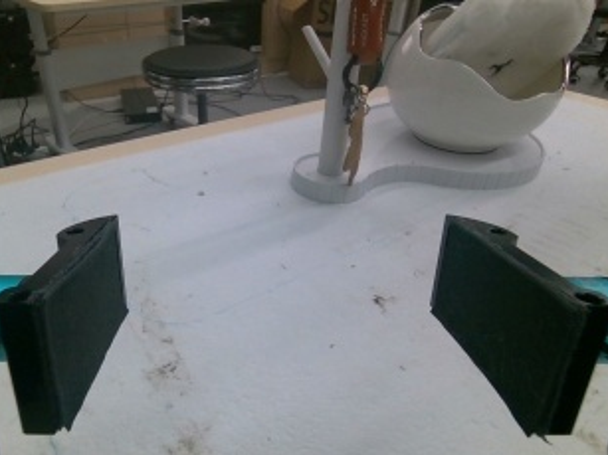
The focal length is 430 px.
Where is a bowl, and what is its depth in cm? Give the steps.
Position in the image: (452, 109)
Edge pixels: (393, 52), (539, 122)
Size in pixels = √((539 - 393)² + (122 - 52)²) = 162 px
Real size ≈ 12.6 cm
Distance from the camera = focal length × real size / size in pixels = 430 × 12.6 / 162 = 33.4 cm
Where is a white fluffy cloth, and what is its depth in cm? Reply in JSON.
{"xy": [507, 36], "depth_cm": 30.3}
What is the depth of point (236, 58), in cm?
114.9
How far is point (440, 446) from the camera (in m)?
0.170
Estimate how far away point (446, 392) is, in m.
0.190
